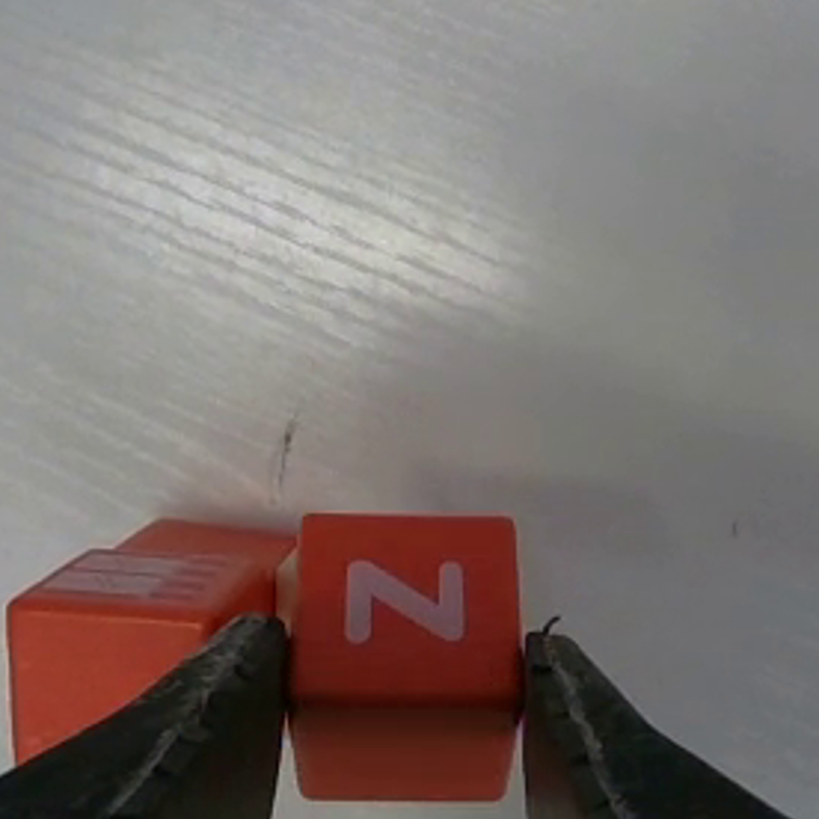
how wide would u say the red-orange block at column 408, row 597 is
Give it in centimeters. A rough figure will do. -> Roughly 3cm.
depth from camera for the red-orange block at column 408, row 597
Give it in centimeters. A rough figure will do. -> Its depth is about 15cm.
